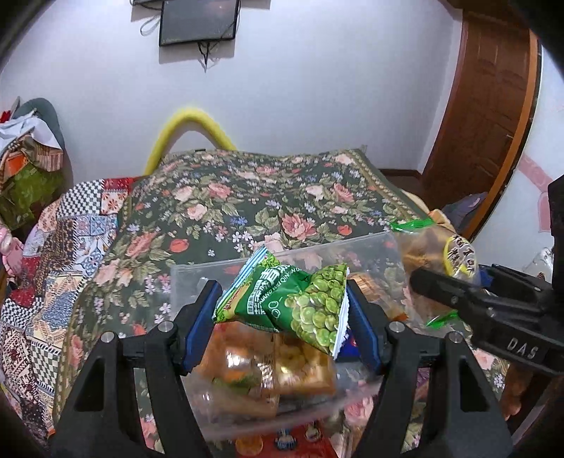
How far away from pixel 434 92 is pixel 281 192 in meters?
2.018

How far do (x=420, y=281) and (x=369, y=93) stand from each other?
1603mm

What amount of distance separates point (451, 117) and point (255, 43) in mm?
1757

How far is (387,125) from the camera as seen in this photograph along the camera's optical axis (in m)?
1.487

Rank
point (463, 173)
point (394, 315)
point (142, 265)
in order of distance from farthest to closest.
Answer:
point (463, 173)
point (142, 265)
point (394, 315)

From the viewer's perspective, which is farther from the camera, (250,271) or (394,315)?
(394,315)

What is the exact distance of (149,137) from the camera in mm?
1024

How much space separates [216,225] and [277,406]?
253 mm

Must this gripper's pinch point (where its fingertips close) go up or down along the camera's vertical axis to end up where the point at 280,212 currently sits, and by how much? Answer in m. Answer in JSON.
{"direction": "up", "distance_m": 0.059}

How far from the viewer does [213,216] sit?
0.322m

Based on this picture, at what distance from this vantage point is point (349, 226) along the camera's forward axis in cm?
36.1

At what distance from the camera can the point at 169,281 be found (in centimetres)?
24.2

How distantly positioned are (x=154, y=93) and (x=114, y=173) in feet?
1.908

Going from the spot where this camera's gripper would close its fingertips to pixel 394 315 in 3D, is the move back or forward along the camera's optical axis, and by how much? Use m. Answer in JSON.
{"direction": "forward", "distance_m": 0.067}

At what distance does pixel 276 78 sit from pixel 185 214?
1116 mm

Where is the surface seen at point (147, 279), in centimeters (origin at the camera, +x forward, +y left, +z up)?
(23.3, 17.3, -6.7)

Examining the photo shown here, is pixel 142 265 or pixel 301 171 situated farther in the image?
pixel 301 171

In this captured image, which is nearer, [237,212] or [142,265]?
[142,265]

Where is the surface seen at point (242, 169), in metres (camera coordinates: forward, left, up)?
(0.536, 0.102, 0.148)

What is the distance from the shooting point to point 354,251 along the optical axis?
254mm

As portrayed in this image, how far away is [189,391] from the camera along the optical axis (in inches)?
4.64

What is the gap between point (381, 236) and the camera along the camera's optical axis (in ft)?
0.813

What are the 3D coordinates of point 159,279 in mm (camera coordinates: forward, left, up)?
(239, 157, -67)

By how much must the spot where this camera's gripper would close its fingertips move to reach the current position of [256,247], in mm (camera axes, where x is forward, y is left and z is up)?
(170, 36, 7)

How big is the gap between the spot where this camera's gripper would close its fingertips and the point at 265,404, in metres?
0.114

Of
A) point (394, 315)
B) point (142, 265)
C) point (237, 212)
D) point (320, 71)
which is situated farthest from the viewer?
point (320, 71)

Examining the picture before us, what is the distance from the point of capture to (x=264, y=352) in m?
0.147
